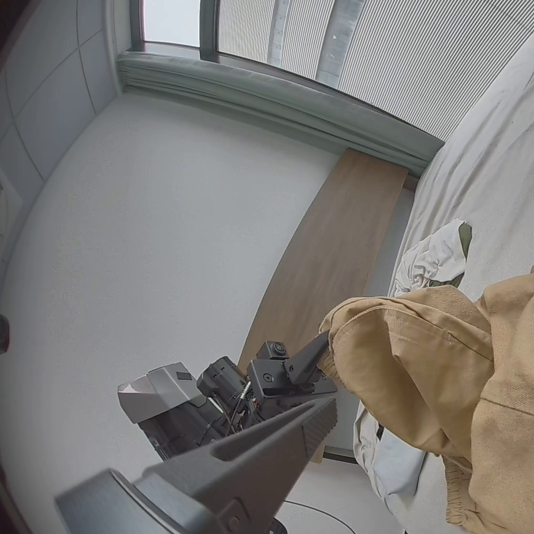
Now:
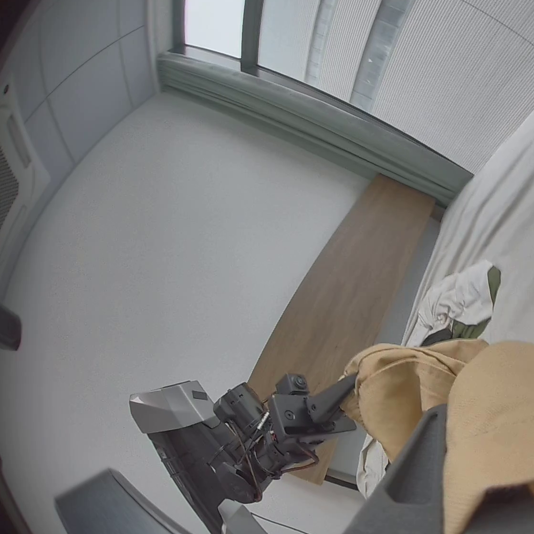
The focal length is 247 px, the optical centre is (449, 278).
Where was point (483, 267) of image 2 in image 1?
[454, 224]
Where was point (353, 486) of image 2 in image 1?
[352, 460]
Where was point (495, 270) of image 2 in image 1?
[466, 226]
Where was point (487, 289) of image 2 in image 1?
[459, 245]
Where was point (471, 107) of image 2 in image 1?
[438, 74]
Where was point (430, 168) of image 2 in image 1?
[401, 138]
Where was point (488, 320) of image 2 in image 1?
[462, 275]
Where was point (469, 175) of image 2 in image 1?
[441, 143]
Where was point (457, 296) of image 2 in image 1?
[431, 256]
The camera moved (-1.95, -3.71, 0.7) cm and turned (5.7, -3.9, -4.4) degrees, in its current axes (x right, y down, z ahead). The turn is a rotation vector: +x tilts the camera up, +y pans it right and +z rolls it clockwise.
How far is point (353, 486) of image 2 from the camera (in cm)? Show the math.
In image 1: (352, 460)
Lens distortion: too large to triangulate
Depth ≈ 68.9 cm
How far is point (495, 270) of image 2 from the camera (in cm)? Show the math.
In image 1: (466, 226)
Lens distortion: small
Corrected for the turn = (466, 226) rotated by (-5.7, 3.9, 4.4) degrees = (486, 253)
Shift in y = 253 - 270 = -17 px
Pixels from centre = 253 - 278 = -25 px
Depth = (focal length × move down - pixels from centre × move ahead) / shift = (247 × (-3.71) - (-25) × 0.7) / (-17) = (-916.37 - (-17.5)) / (-17) = -898.87 / (-17) = 52.9 cm
